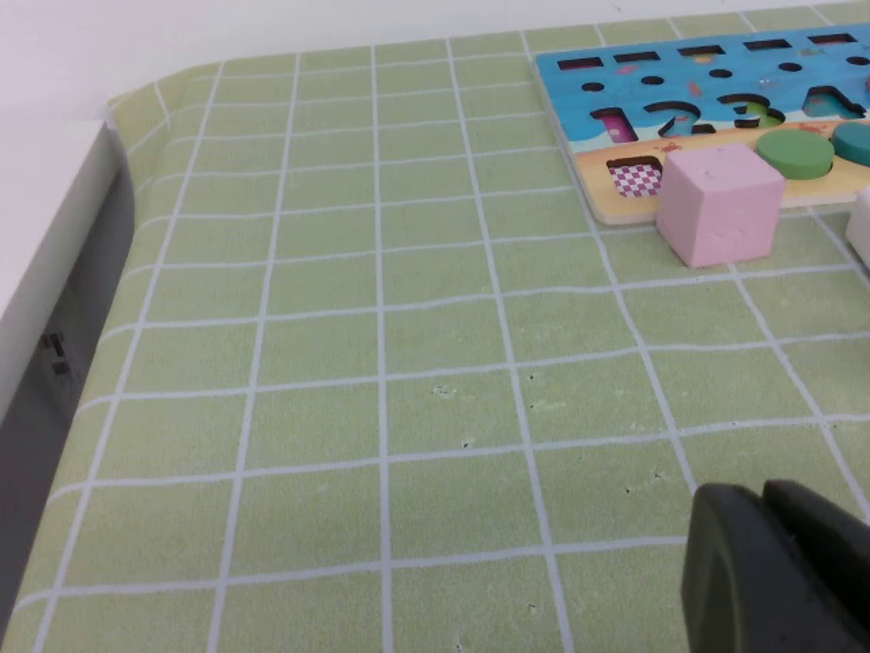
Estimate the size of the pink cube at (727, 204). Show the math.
Actual size ≈ 4.8 cm
Opposite edges: (658, 213), (782, 197)
Size in the image = sqrt((782 - 658)^2 + (213 - 197)^2) = 125 px
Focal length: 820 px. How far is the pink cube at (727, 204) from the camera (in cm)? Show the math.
Distance from the camera = focal length * actual size / size in the image = 820 * 4.8 / 125 = 31.5 cm
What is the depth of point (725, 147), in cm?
34.3
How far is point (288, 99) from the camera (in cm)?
48.4
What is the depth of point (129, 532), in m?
0.254
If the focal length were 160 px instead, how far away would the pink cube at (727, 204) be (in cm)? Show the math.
Distance from the camera = focal length * actual size / size in the image = 160 * 4.8 / 125 = 6.1 cm
